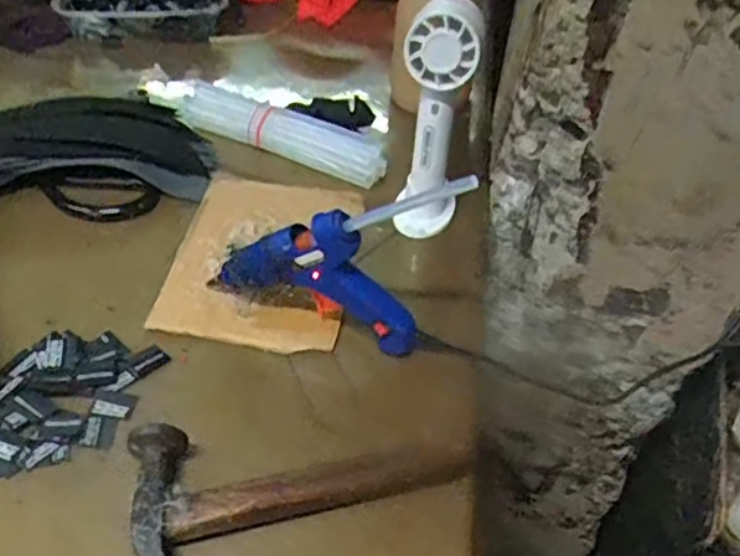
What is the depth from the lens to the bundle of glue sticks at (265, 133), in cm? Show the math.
Edge pixels: (143, 84), (386, 170)
Actual size parallel to the image plane ≈ 22.2 cm
Apparent size = √((386 - 143)² + (170 - 84)²) = 258 px
Focal length ≈ 710 px
Distance from the camera = focal length · actual size / apparent size = 710 · 22.2 / 258 = 61.1 cm
